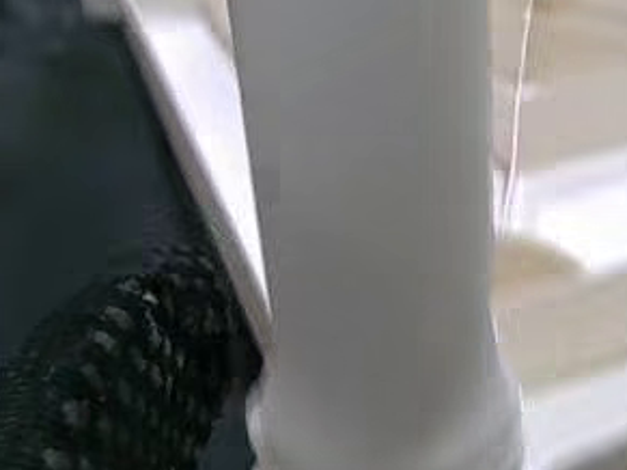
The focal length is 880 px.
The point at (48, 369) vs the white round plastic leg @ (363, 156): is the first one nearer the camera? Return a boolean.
true

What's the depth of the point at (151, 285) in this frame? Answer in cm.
Around 8.6 cm.

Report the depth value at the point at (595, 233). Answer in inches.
Roughly 9.8 in from the viewpoint.

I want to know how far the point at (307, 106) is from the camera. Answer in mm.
I'd estimate 92 mm.

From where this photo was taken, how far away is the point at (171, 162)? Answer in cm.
I'd estimate 32.8 cm.

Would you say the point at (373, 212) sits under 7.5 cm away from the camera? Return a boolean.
false

